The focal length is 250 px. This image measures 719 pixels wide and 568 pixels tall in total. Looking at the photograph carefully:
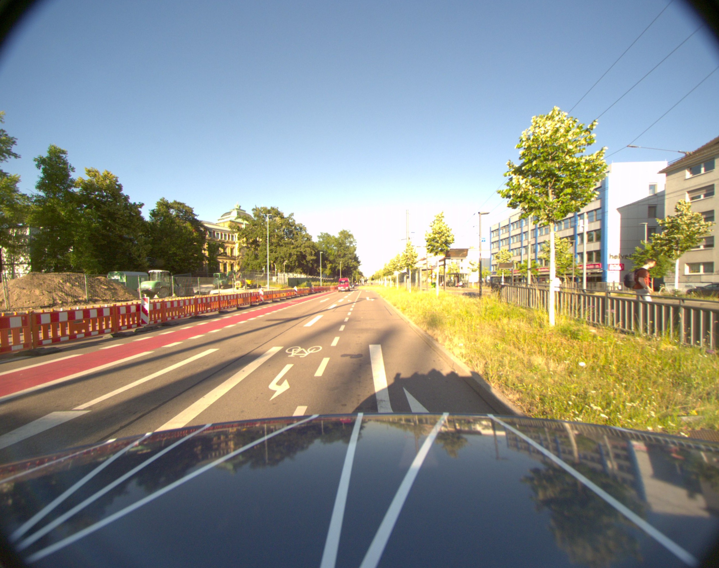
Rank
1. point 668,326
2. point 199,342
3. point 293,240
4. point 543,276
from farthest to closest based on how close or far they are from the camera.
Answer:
point 293,240
point 543,276
point 199,342
point 668,326

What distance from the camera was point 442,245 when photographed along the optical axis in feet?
51.3

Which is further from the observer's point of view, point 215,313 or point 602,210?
point 602,210

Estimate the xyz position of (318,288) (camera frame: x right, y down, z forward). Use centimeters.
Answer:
(-793, 27, 4679)

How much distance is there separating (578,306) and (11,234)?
67.2m

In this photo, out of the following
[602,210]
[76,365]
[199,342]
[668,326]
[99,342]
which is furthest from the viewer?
[602,210]

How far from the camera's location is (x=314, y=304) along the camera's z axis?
802 inches

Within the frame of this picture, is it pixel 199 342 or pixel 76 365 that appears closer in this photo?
pixel 76 365

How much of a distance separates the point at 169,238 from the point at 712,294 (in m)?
59.2

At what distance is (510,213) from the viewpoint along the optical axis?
5.86 m

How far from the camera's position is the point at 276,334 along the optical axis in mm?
8528

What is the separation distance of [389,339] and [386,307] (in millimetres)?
8851

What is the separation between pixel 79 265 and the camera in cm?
3049

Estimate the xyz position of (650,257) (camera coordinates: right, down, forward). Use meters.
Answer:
(33.31, -3.41, 29.06)

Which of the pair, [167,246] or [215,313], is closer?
[215,313]

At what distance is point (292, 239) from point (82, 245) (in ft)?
167

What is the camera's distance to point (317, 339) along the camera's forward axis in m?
7.43

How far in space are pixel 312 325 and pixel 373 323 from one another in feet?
8.02

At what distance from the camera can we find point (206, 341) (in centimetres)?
791

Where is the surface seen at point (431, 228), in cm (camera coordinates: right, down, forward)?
(455, -379, 1634)

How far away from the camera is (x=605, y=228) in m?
38.8

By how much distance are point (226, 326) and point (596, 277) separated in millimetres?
54277

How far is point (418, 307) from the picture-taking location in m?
13.6
